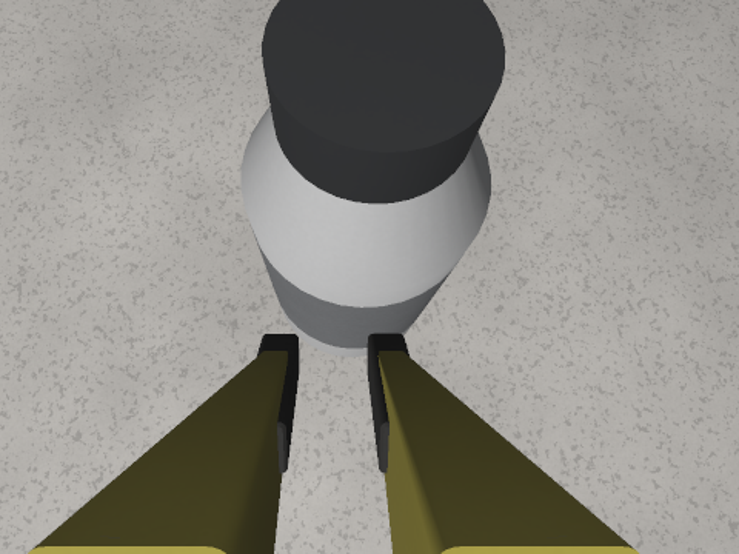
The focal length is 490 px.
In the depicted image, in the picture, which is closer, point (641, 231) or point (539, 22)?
point (641, 231)

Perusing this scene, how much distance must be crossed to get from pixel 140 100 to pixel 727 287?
0.204m

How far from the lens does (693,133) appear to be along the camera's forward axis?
182 mm

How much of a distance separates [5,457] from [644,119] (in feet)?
0.758

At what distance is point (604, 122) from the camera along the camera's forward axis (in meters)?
0.181

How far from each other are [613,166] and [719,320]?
5.8 centimetres

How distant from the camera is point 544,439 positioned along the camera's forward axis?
0.476 feet

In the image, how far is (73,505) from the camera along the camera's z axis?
129 mm

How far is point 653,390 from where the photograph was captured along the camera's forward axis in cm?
15.2

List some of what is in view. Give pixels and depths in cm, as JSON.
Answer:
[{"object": "bottle", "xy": [370, 159], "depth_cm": 5.8}]

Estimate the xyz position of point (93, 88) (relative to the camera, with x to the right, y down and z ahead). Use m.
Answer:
(-0.099, -0.068, 0.170)

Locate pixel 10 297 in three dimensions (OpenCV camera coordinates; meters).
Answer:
(-0.111, 0.006, 0.144)

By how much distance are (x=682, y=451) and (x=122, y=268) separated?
0.572 feet

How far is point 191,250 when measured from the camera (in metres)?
0.154

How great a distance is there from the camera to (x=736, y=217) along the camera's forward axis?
0.173 metres

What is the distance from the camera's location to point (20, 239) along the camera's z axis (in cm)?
15.0

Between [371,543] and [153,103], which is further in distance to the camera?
[153,103]
